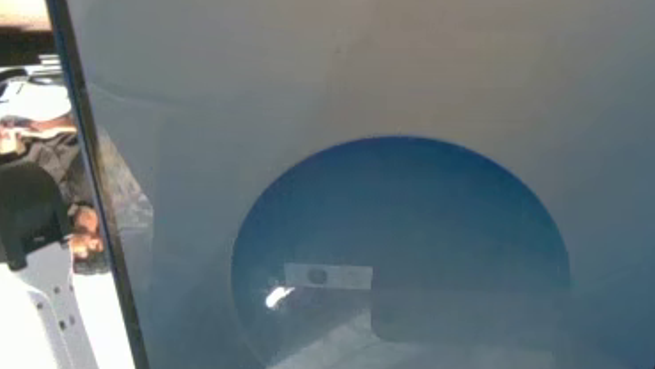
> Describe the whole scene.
A flat, glossy, screen-like surface with a thin dark edge fills most of the view, showing a large rounded shape and some reflections. Along the left side is a bright, cluttered strip where a person appears in the background, near a dark rounded object and a pale part with small holes.
> Could you check if the slim black-framed blue-screened phone @ (x=409, y=266) is closer to the camera than 20 cm? Reply YES or NO.
YES.
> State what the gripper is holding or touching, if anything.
No gripper can be clearly made out holding or touching anything in this view.
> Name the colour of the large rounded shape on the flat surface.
Dark blue
